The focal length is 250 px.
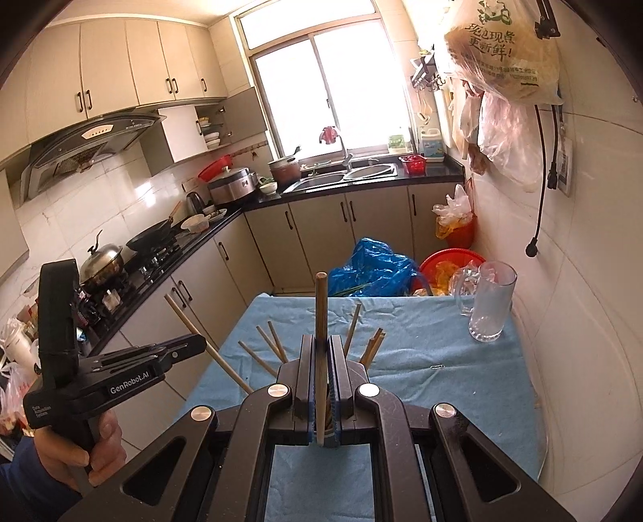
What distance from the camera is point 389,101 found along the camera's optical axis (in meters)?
1.450

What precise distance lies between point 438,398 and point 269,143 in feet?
6.724

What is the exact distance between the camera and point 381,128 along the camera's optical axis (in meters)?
1.595

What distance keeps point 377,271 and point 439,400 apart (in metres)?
0.511

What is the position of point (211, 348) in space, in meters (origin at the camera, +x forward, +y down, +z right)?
(0.217, 0.069, -0.103)

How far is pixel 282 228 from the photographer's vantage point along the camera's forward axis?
1636 mm

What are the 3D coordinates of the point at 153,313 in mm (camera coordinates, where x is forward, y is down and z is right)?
(954, 167, -758)

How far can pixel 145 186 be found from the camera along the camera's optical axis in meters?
1.359

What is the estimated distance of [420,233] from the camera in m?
1.377

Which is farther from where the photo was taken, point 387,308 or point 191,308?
point 191,308

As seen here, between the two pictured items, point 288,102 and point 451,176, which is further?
point 288,102

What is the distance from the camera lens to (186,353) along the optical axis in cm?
18.9

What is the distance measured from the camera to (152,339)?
0.929 metres

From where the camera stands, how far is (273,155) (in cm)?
185.8

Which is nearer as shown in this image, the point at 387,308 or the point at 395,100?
the point at 387,308

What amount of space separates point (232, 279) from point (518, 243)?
150.9 cm

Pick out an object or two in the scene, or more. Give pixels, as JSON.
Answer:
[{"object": "tiled wall", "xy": [559, 301]}]

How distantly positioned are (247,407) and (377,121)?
2.000 meters
